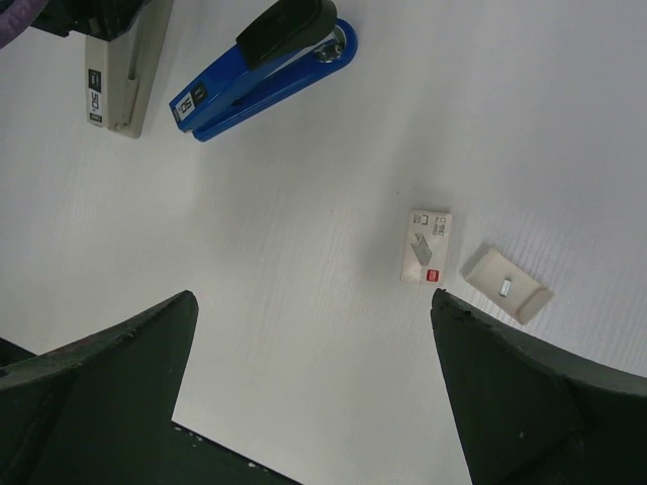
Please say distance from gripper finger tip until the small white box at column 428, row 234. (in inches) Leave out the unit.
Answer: 6.2
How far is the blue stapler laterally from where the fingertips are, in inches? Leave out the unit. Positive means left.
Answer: 1.5
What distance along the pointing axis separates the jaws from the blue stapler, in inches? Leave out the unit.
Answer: 7.3
